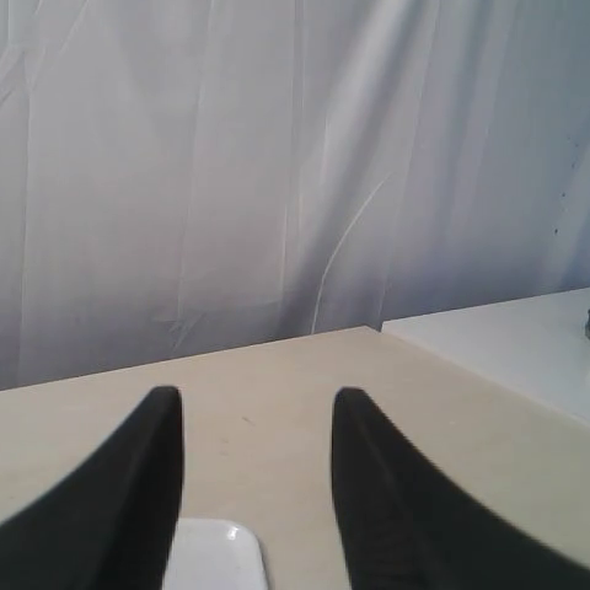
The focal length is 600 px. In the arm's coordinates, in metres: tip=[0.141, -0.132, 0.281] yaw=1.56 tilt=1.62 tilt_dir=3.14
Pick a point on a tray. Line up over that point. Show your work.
Tray: at (218, 556)
Going straight down, the gripper lands: below the picture
Gap right in the picture ≈ 0.019 m
Gap up in the picture ≈ 0.245 m
Picture right, in the arm's axes = (cos(yaw), sin(yaw)) = (cos(1.56), sin(1.56)) = (0.011, 1.000)
Picture up, in the arm's axes = (-sin(yaw), cos(yaw)) = (-1.000, 0.011)
Move = gap right × picture right + gap up × picture up = 0.019 × (0.011, 1.000) + 0.245 × (-1.000, 0.011) = (-0.245, 0.022) m
Goal = tip + move = (0.141, -0.132) + (-0.245, 0.022) = (-0.104, -0.110) m
Distance to move = √((-0.245)² + 0.022²) = 0.246 m
Lined up before the move (within 0.02 m)? 0.246 ≥ 0.02, so no
